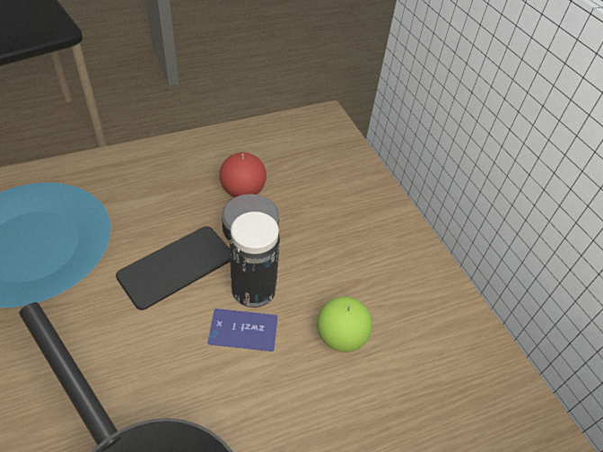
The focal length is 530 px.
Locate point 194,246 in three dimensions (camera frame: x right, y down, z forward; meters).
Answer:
(-0.156, 0.029, 0.758)

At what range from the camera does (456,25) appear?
31.69 inches

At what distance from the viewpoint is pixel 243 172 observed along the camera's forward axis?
788 mm

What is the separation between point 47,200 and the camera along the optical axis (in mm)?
790

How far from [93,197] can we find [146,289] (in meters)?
0.19

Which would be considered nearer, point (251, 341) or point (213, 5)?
point (251, 341)

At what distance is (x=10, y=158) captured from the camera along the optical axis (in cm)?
175.6

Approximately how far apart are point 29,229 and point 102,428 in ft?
1.27

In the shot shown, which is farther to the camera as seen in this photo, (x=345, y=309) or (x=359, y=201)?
(x=359, y=201)

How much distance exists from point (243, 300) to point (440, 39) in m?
0.52

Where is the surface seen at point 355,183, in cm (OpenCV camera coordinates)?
(9.0, -7.1, 88.1)

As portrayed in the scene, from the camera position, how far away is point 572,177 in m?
0.68

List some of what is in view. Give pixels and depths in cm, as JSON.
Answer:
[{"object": "card", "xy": [243, 330], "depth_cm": 68.3}, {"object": "phone", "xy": [173, 267], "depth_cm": 73.0}, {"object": "jar", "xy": [254, 258], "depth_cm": 62.0}, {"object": "plate", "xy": [25, 245], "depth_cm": 73.9}]

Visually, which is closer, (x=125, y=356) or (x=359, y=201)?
(x=125, y=356)

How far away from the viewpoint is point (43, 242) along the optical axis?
0.74 metres

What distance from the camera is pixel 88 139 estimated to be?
6.064 ft

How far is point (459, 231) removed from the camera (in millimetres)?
927

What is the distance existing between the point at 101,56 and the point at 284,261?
182.7 centimetres
